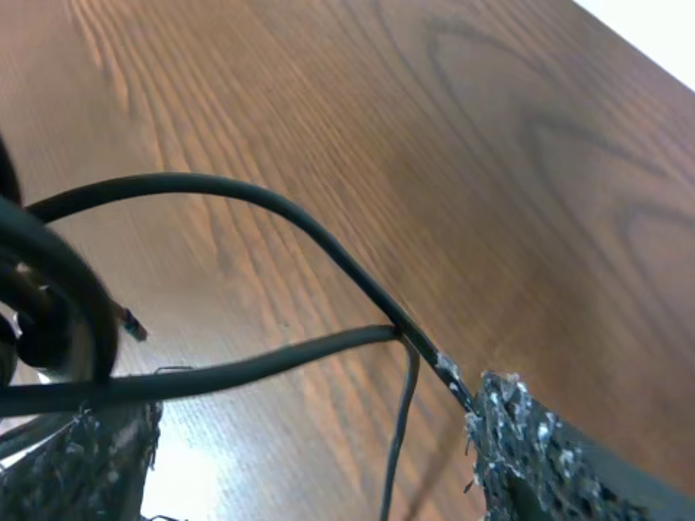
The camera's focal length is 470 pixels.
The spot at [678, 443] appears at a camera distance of 27.8 cm.
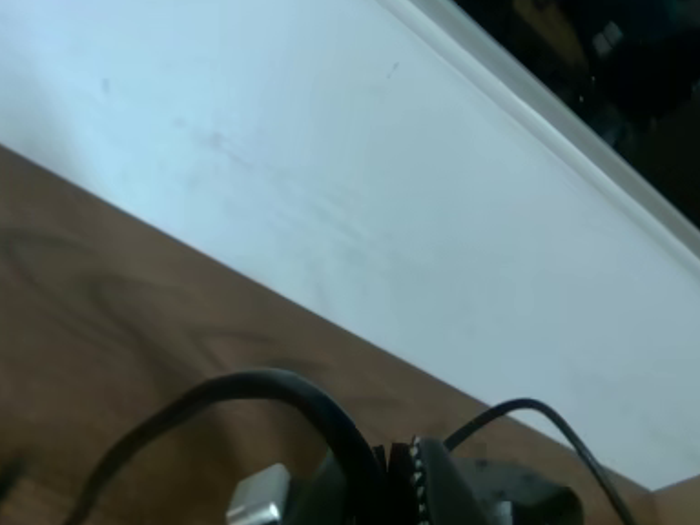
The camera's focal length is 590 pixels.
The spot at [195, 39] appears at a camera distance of 50.3 cm.
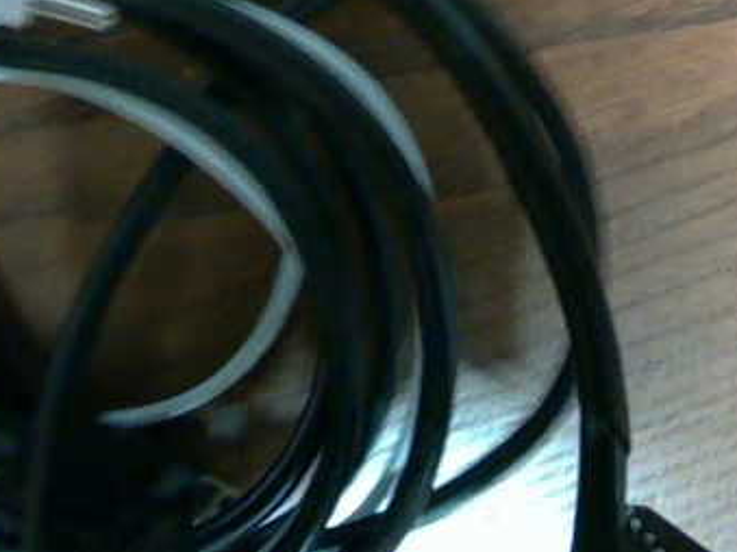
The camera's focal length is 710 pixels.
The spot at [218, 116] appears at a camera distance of 9.7 cm.
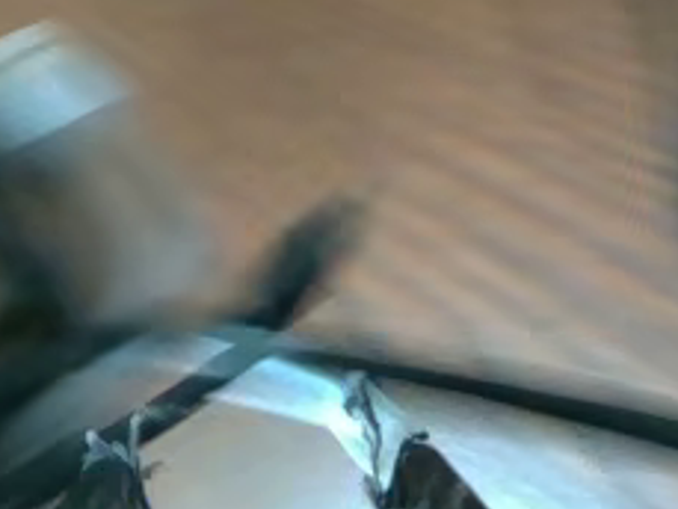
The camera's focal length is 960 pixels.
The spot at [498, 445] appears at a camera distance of 29.4 cm.
